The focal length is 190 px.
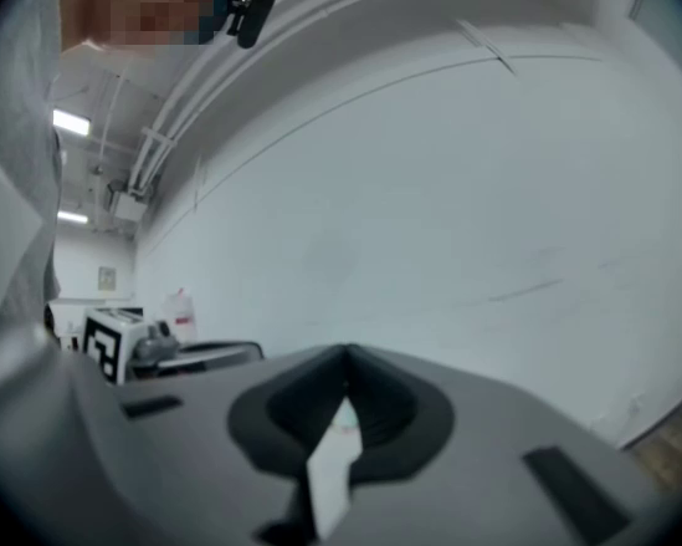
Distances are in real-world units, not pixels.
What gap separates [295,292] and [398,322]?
0.49 metres

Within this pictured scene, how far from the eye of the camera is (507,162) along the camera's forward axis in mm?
469

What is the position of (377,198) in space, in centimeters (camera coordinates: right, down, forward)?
(14.6, -30.0, 70.7)

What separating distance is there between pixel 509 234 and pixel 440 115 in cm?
57.1

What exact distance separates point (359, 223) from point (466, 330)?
0.56 meters

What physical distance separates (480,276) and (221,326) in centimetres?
149.3

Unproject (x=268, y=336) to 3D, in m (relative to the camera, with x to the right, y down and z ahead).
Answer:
(-0.387, 0.346, 0.962)

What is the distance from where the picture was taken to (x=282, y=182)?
0.94 metres

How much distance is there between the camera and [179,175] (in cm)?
188.6

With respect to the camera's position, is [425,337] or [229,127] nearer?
[425,337]

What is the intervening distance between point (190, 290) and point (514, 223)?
2.20 metres

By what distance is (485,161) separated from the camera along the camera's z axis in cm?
51.0

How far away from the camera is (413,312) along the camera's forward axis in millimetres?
644

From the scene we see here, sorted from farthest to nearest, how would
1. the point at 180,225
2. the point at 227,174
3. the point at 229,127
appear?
the point at 180,225
the point at 229,127
the point at 227,174

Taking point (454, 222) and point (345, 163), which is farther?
point (345, 163)

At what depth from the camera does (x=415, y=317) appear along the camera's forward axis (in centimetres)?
64.0

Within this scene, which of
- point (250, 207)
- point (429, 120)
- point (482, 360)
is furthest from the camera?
point (250, 207)

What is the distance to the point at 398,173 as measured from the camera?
66.8cm

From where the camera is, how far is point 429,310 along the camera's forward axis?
619mm

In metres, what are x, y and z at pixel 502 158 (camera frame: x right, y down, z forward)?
(0.599, -0.408, 0.476)

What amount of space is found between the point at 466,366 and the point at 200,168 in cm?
260.8

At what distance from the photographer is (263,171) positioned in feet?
3.35
